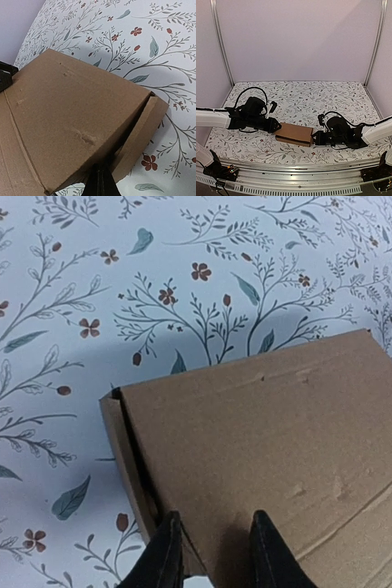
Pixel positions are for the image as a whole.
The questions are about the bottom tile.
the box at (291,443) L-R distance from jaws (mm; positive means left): -31
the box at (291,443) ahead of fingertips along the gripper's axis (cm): 3.7
